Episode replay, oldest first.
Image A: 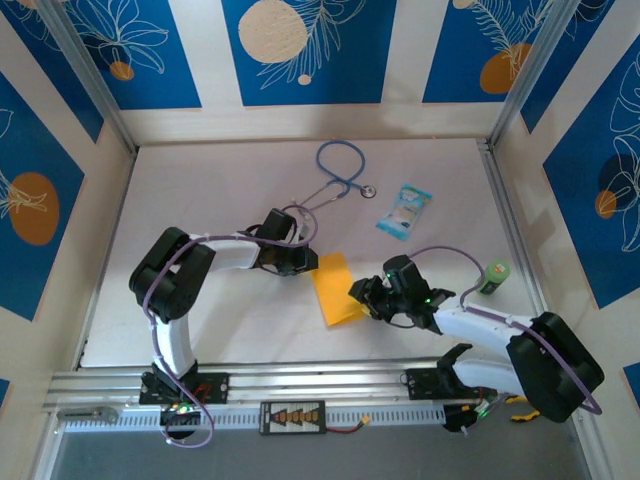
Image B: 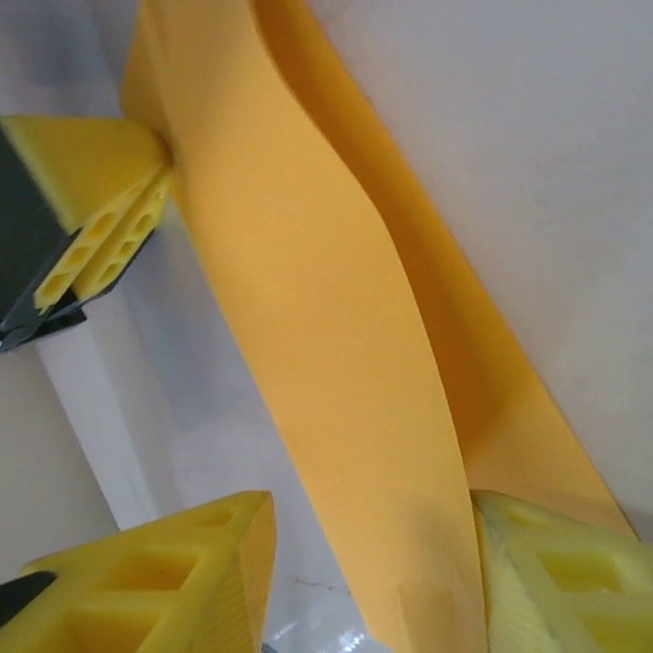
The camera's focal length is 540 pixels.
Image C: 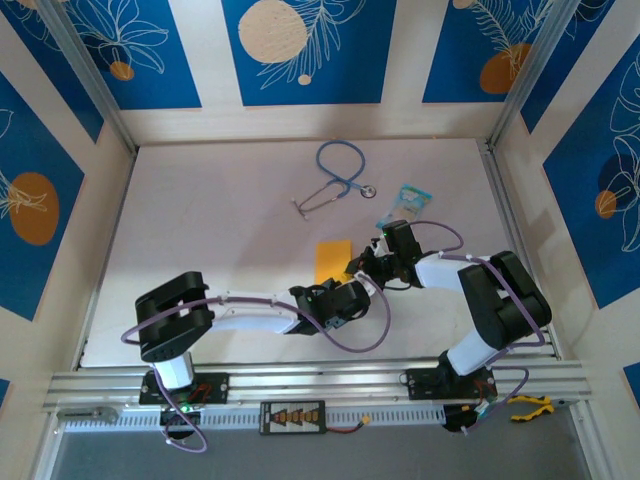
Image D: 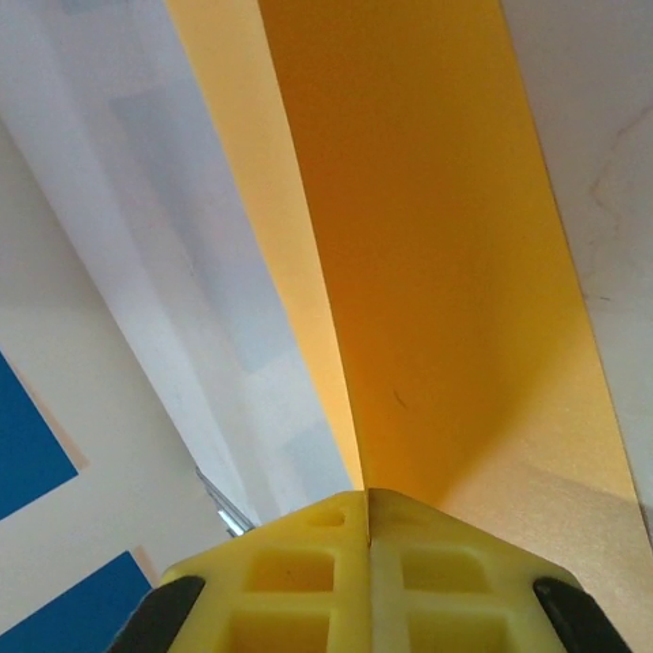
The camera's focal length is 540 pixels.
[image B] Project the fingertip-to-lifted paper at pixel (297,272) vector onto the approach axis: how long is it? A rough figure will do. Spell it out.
Fifty-nine millimetres.

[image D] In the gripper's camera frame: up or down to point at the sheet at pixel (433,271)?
Up.

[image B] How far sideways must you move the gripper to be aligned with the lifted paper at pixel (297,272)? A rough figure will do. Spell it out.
Eighteen millimetres to the left.

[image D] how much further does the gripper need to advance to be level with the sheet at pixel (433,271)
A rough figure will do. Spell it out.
Seventeen millimetres.

